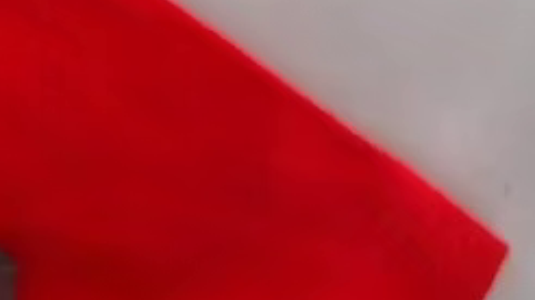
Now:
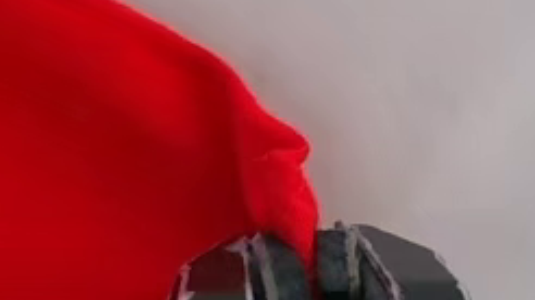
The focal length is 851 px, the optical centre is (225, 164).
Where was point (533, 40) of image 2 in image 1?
out of view
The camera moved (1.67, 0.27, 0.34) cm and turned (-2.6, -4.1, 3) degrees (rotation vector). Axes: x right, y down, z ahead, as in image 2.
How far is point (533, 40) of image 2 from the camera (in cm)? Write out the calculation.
In image 1: out of view, so can't triangulate
Depth by eye ≈ 10.6 cm
